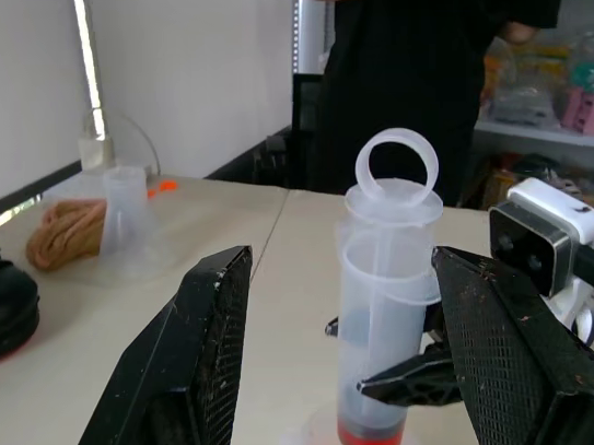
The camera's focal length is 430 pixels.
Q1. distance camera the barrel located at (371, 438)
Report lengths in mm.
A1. 223 mm

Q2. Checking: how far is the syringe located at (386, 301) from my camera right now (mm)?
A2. 184 mm

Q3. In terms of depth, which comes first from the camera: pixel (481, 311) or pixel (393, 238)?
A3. pixel (481, 311)

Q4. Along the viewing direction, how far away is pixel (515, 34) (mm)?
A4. 872 mm

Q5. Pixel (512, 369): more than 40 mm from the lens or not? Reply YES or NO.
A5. YES

